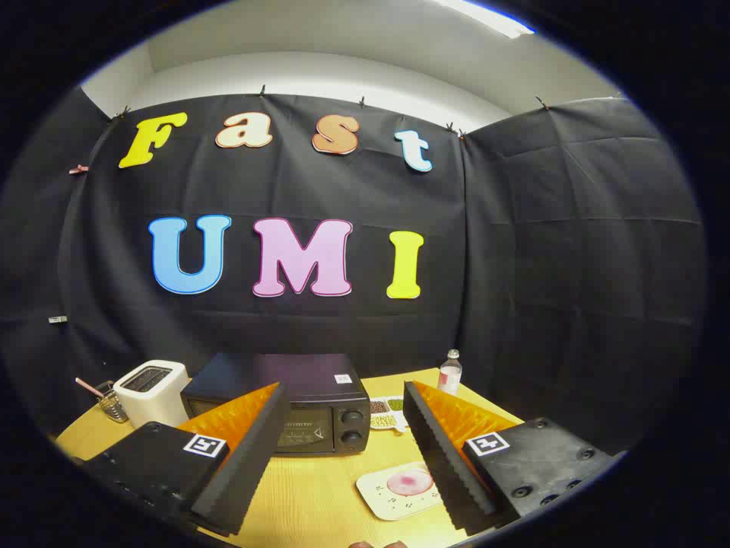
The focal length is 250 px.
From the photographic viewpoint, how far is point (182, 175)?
2.248 feet

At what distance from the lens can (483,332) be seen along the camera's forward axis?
108.6cm

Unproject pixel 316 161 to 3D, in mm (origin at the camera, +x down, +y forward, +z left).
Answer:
(-519, 895, 184)

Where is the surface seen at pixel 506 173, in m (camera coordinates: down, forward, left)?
(-0.569, 0.993, -0.708)

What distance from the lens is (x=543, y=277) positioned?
33.65 inches

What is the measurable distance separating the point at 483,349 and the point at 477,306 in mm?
248

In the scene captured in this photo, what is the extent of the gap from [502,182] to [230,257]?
1.261m

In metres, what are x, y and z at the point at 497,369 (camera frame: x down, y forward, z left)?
(0.520, 1.009, -0.659)

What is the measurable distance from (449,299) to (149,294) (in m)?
1.267

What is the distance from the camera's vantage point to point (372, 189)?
99.2 centimetres

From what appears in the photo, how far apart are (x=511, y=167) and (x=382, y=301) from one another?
0.980 metres

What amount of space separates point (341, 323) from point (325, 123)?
3.226ft

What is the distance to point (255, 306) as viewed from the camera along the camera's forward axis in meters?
0.799

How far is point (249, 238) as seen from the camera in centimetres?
79.7

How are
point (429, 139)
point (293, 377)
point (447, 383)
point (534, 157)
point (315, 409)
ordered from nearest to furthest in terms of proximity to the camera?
point (315, 409), point (293, 377), point (447, 383), point (534, 157), point (429, 139)

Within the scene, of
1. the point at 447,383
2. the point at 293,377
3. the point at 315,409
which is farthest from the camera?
the point at 447,383

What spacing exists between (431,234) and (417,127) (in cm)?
69.3

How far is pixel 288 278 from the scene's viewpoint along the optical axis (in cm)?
84.9

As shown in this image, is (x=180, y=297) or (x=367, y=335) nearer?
(x=180, y=297)

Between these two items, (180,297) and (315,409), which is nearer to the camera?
(315,409)

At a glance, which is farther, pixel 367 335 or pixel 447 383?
pixel 367 335

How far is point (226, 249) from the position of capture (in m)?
0.762

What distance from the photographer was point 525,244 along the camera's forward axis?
3.080ft
